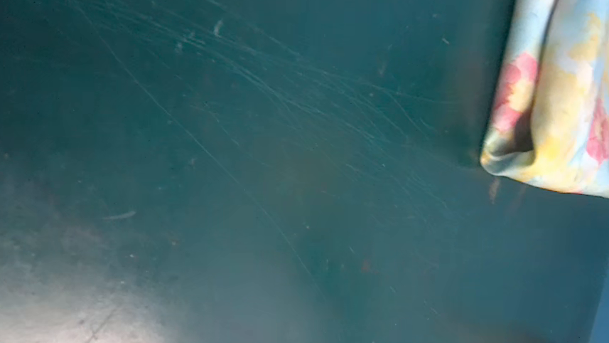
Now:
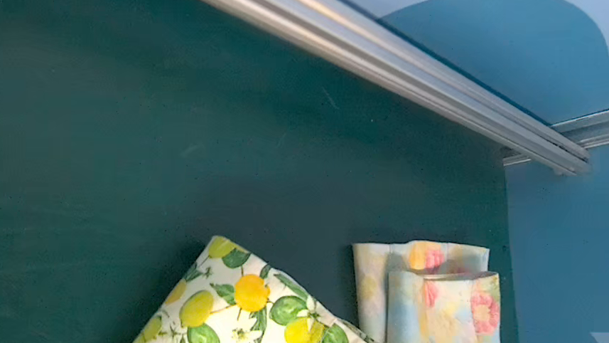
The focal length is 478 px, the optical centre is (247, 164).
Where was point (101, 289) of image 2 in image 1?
out of view
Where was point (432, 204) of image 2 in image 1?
out of view
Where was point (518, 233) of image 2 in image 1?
out of view
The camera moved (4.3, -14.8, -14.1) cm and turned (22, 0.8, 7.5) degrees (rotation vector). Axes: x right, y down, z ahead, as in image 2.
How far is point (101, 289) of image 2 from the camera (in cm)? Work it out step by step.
Same point in image 1: out of view, so can't triangulate
Estimated depth ≈ 30.9 cm
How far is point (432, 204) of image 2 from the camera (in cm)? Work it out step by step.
Same point in image 1: out of view, so can't triangulate
Estimated depth ≈ 55.9 cm
